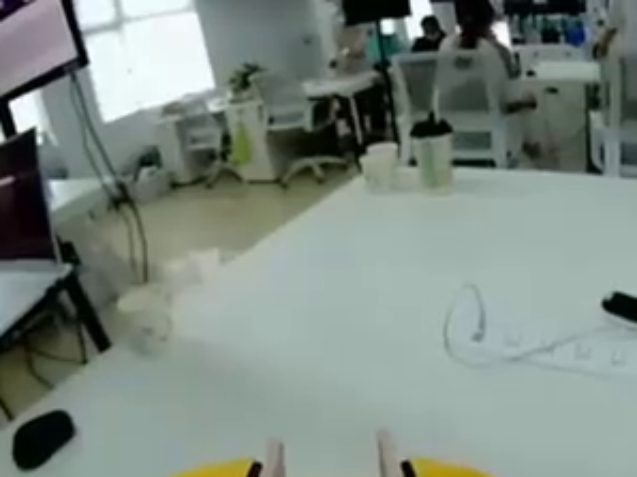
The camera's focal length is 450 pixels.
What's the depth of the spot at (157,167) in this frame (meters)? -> It's 4.76 m away.
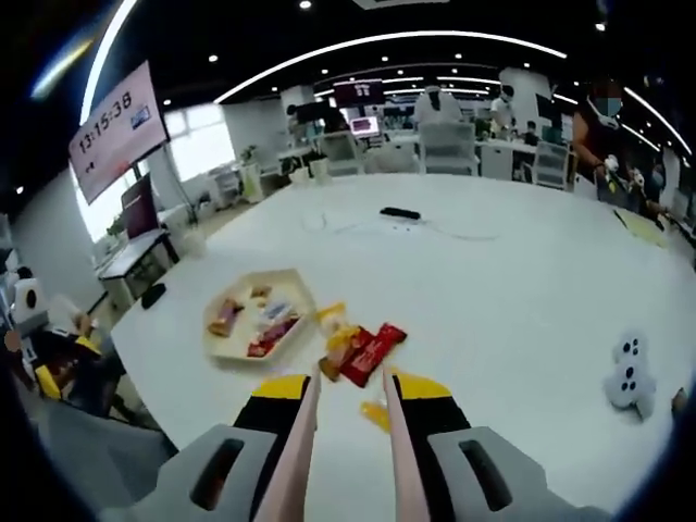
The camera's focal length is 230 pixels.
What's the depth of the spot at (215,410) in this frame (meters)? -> It's 0.23 m away.
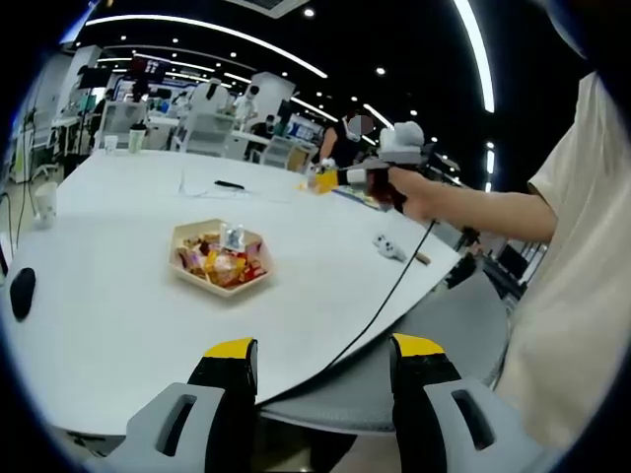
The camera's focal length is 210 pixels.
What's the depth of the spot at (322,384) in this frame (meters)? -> It's 0.24 m away.
